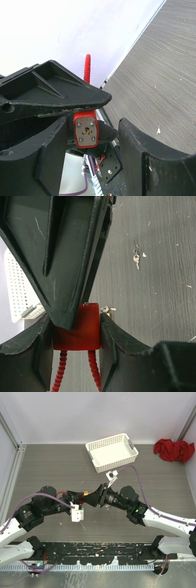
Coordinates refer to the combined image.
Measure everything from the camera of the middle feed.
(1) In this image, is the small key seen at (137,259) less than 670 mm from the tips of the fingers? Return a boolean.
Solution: true
